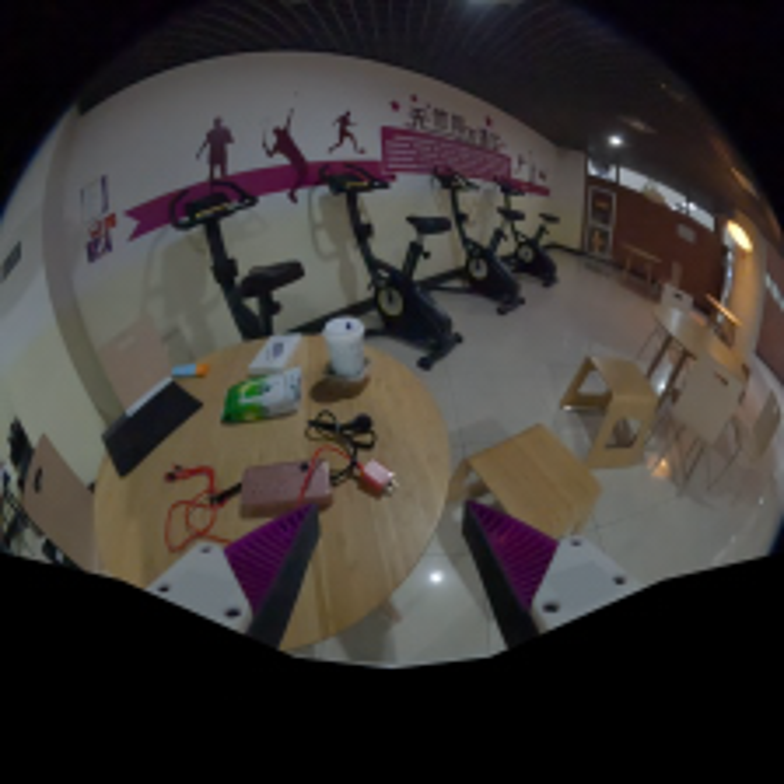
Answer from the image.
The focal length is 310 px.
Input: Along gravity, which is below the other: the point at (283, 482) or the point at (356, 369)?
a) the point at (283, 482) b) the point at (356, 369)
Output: a)
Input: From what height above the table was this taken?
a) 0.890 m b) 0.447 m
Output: b)
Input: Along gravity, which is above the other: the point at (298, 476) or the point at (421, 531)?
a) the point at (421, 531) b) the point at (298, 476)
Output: b)
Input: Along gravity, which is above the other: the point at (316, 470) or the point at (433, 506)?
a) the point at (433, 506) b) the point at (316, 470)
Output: b)
